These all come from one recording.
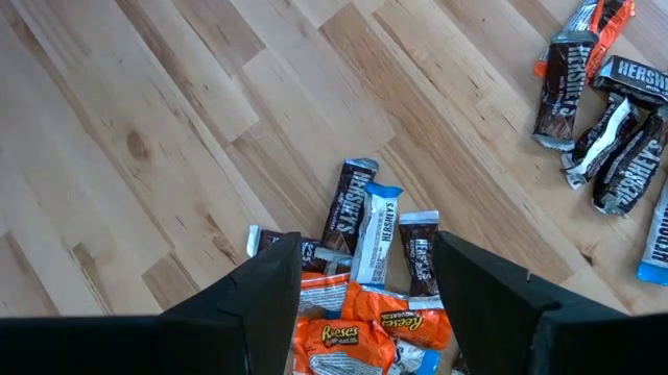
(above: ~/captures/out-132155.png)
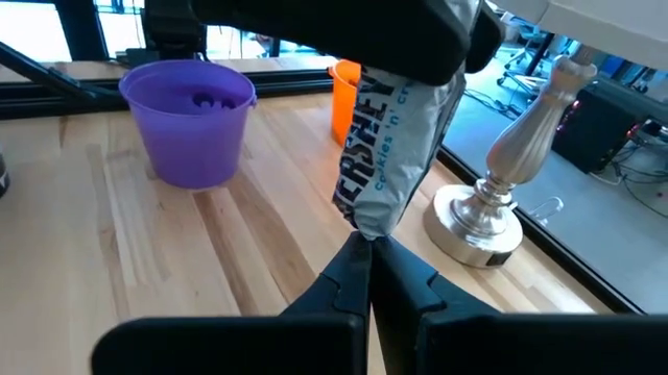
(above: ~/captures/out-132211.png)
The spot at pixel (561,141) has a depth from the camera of 272.1cm.
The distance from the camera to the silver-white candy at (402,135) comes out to 9.1cm.
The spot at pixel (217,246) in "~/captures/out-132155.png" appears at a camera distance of 30.1cm.
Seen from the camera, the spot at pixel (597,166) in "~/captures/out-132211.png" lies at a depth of 264.6cm.
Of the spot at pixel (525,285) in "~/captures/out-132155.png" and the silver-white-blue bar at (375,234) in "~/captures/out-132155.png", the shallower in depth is the spot at pixel (525,285) in "~/captures/out-132155.png".
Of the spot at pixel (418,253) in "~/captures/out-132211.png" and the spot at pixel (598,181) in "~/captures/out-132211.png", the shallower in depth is the spot at pixel (418,253) in "~/captures/out-132211.png".
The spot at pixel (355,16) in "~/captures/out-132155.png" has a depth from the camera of 29.5cm.
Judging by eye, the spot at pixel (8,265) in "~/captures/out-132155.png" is 32.9cm from the camera.
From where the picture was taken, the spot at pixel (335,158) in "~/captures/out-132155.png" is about 29.0cm away.
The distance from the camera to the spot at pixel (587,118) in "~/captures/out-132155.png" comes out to 26.3cm.
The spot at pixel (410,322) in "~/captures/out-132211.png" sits 6.4cm from the camera.
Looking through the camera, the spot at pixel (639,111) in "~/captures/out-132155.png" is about 25.6cm away.
